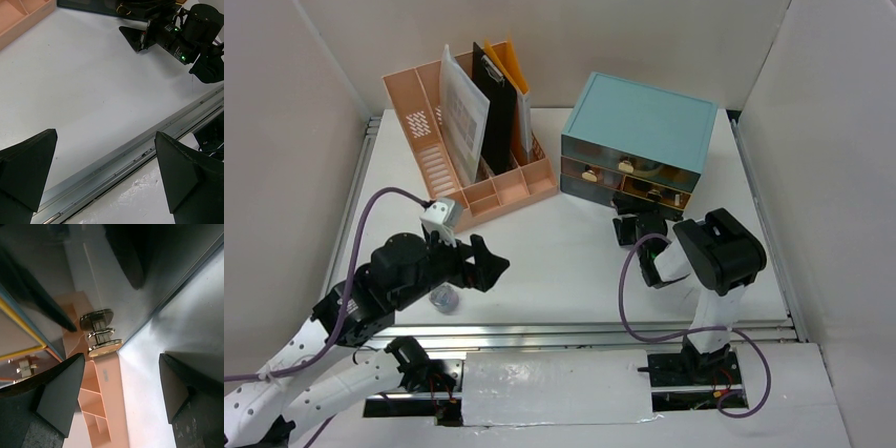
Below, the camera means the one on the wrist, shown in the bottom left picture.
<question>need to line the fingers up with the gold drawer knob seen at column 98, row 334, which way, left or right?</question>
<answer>Left.</answer>
